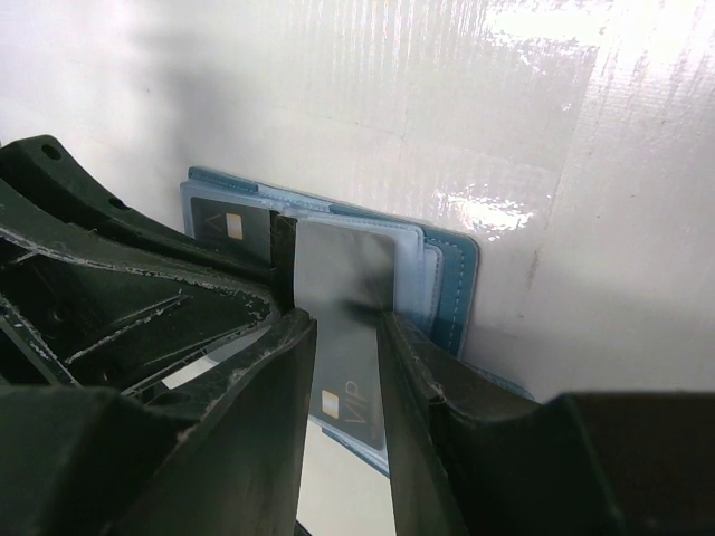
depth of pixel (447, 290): 5.4 in.
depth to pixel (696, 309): 3.8 in.
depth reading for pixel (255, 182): 7.5 in.
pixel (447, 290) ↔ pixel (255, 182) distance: 3.9 in.
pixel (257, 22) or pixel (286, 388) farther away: Pixel (257, 22).
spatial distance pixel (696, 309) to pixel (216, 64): 7.5 in.
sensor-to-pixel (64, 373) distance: 6.3 in.
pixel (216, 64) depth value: 7.4 in.
